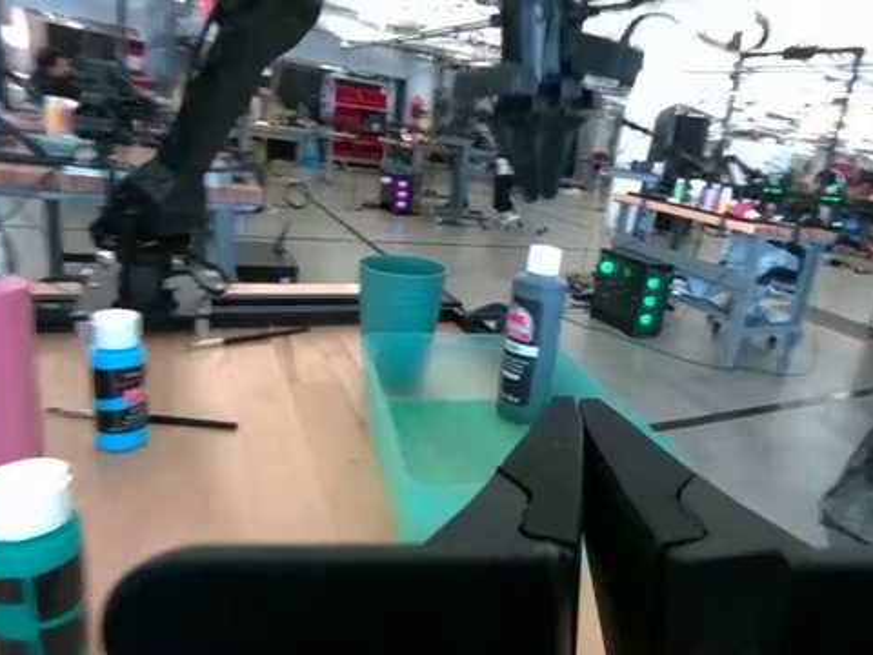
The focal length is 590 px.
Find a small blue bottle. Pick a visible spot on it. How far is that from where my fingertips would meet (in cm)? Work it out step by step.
Where the fingertips would meet: at (584, 423), depth ≈ 10.9 cm
Small blue bottle: at (115, 339), depth ≈ 40.3 cm
Ahead = object depth - fingertip depth = 40.3 - 10.9 = 29.4 cm
Right of the fingertips ≈ -29.3 cm
Down from the fingertips ≈ -0.7 cm
Straight-line distance = √(ahead² + right² + down²) = √(29.4² + (-29.3)² + (-0.7)²) = 41.5 cm
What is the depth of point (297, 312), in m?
0.721
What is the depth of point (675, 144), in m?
4.016
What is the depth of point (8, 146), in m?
1.743
